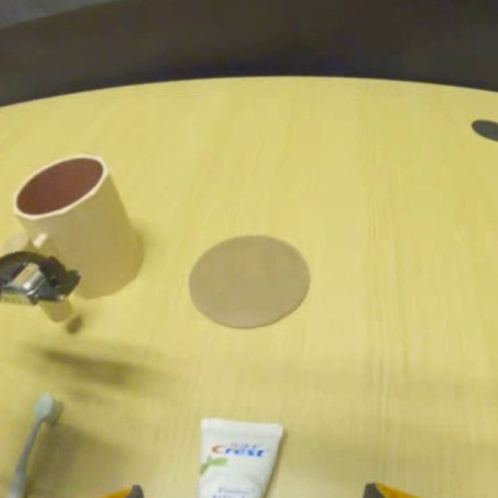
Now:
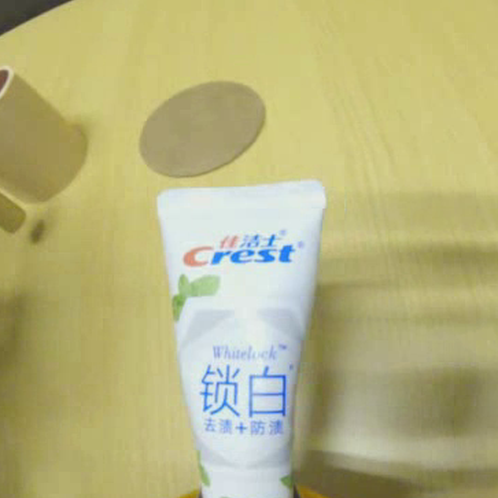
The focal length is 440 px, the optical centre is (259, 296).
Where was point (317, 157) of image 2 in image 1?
[344, 341]
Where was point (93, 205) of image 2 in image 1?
[135, 320]
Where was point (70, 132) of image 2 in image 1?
[131, 238]
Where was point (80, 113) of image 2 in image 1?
[142, 218]
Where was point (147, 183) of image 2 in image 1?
[189, 321]
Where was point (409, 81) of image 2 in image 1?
[439, 282]
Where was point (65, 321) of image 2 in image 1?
[83, 420]
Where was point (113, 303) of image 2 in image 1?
[134, 419]
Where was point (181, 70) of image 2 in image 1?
[246, 213]
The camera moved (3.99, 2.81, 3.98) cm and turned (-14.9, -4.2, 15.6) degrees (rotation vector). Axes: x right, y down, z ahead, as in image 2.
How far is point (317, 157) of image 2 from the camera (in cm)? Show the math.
Match in image 1: (344, 341)
Lens distortion: too large to triangulate
Estimated depth: about 23.1 cm
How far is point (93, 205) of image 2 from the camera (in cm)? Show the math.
Match in image 1: (135, 320)
Lens distortion: too large to triangulate
Estimated depth: about 26.4 cm
